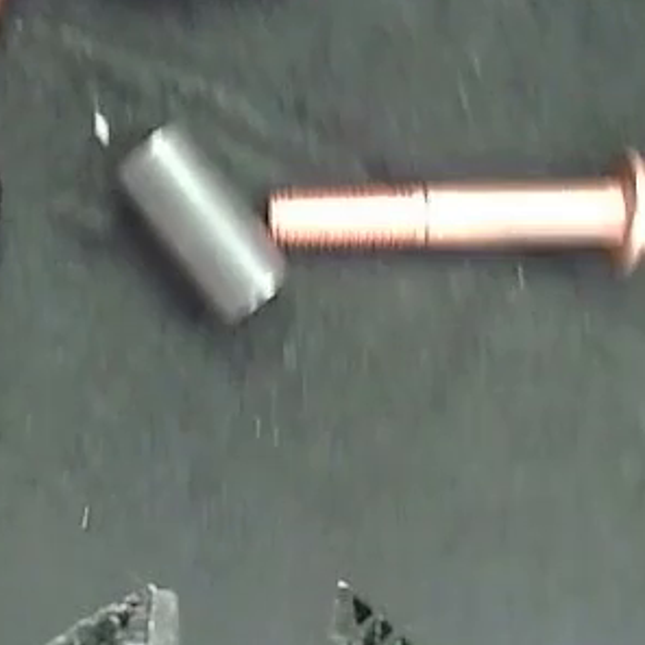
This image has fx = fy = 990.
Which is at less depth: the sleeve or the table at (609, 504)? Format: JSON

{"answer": "sleeve"}

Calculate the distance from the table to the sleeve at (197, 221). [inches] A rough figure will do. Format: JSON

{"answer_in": 4}

